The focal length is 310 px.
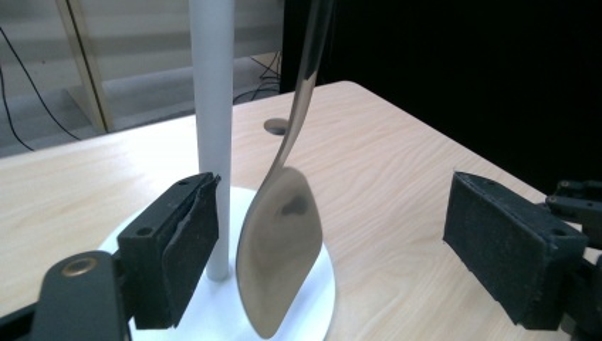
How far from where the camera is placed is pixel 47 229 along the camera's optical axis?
28.6cm

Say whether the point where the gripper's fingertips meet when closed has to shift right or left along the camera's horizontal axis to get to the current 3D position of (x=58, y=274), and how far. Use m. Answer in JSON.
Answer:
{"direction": "left", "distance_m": 0.056}

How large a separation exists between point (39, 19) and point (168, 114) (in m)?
0.630

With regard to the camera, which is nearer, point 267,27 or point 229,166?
point 229,166

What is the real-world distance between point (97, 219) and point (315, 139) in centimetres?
29.1

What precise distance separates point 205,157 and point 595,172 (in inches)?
46.36

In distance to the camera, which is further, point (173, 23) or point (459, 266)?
point (173, 23)

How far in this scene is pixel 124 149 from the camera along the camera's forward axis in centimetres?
38.3

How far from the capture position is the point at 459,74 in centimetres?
106.5

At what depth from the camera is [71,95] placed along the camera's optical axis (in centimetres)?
143.4

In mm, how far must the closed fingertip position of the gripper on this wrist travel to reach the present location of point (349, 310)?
199

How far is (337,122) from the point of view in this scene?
1.676ft

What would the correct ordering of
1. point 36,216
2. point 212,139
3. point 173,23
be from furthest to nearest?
1. point 173,23
2. point 36,216
3. point 212,139

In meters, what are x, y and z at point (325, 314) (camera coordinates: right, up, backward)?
(0.020, -0.119, -0.254)

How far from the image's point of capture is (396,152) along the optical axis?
47.0 cm

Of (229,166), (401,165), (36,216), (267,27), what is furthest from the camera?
(267,27)

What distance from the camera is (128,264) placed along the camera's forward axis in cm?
6.5

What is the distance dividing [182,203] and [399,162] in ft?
1.353

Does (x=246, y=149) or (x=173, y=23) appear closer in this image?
(x=246, y=149)

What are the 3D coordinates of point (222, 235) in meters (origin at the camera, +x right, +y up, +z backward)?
(-0.058, -0.047, -0.225)

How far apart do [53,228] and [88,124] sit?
4.469 ft

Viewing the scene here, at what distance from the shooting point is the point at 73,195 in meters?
0.319

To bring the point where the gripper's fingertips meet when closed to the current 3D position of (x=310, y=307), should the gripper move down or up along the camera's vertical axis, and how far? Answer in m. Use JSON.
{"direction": "down", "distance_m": 0.107}

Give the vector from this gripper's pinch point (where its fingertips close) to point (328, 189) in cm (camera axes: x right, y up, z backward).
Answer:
(2.5, -1.6, -27.1)

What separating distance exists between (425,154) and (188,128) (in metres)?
0.358

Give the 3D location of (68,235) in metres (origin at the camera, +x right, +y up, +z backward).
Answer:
(-0.216, -0.060, -0.284)

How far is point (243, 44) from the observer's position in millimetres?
1631
